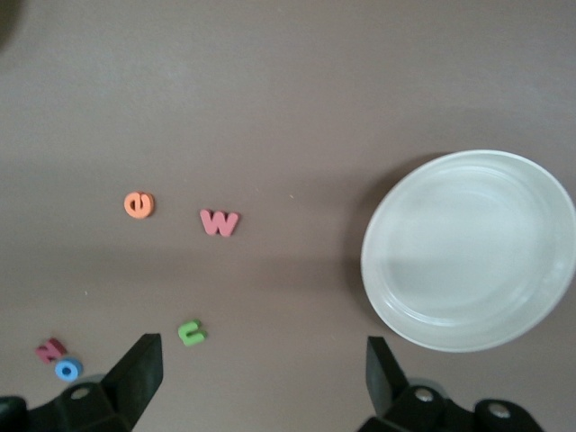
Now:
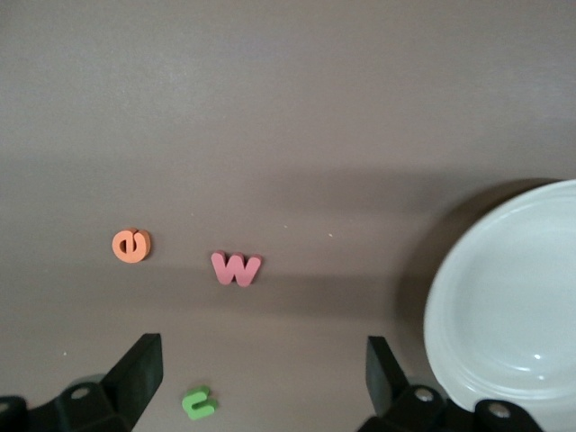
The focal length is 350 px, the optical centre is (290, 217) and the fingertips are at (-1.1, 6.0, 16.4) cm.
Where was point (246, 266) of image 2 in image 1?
[227, 220]
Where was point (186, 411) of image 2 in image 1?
[182, 339]
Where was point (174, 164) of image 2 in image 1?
[171, 141]
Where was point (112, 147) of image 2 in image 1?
[123, 128]
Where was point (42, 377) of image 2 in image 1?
[69, 313]
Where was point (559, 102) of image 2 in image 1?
[459, 94]
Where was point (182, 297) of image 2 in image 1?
[178, 246]
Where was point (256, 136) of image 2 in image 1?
[233, 120]
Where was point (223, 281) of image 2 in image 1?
[209, 232]
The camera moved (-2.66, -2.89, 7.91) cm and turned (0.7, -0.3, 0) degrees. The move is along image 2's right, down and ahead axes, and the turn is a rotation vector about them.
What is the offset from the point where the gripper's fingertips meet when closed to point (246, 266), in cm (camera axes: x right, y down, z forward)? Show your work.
Same point in image 1: (227, 220)
Lens distortion: small
With the camera's turn undone = (227, 220) rotated by (-0.7, 0.3, 0) degrees = (229, 224)
Shift in y = 224 − 266 = -42 px
Pixels from centre = 224 − 217 = 7 px
Depth = (focal length × move down − pixels from centre × move ahead) / shift = (350 × (-2.89) − 7 × 7.91) / (-42) = (-1011.5 − 55.37) / (-42) = -1066.87 / (-42) = 25.4 cm
Right of the camera = (x − centre x) × depth / focal length = (246 − 290) × 25.4 / 350 = -3.2 cm
Down from the camera = (y − centre y) × depth / focal length = (266 − 217) × 25.4 / 350 = 3.6 cm
Offset = (right, down, depth) − fingertips = (-3.2, 3.6, 25.4) − (-1.1, 6.0, 16.4) = (-2.1, -2.4, 9.0) cm
Would closing now pinch that exact spot? no
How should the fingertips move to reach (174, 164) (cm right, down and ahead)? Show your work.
Same point in image 1: (171, 141)
Lens distortion: small
With the camera's turn undone = (171, 141) rotated by (-0.7, 0.3, 0) degrees = (173, 146)
Shift in y = 146 − 164 = -18 px
Pixels from centre = 146 − 217 = -71 px
Depth = (focal length × move down − pixels from centre × move ahead) / shift = (350 × (-2.89) − (-71) × 7.91) / (-18) = (-1011.5 − (-561.61)) / (-18) = -449.89 / (-18) = 25.0 cm
Right of the camera = (x − centre x) × depth / focal length = (174 − 290) × 25.0 / 350 = -8.3 cm
Down from the camera = (y − centre y) × depth / focal length = (164 − 217) × 25.0 / 350 = -3.8 cm
Offset = (right, down, depth) − fingertips = (-8.3, -3.8, 25.0) − (-1.1, 6.0, 16.4) = (-7.2, -9.8, 8.6) cm
Would closing now pinch that exact spot? no
